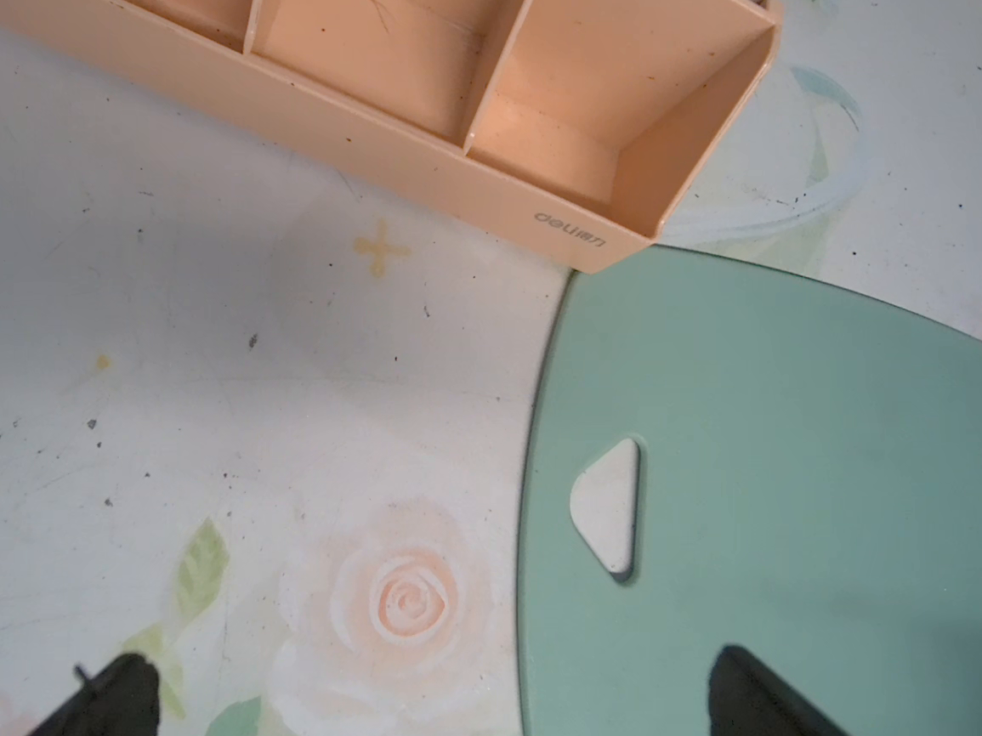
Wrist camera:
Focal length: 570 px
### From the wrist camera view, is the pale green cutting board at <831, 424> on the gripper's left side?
nope

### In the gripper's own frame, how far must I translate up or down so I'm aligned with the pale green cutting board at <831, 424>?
down by 9.1 centimeters

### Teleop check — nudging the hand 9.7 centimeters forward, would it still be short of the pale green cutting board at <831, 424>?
yep

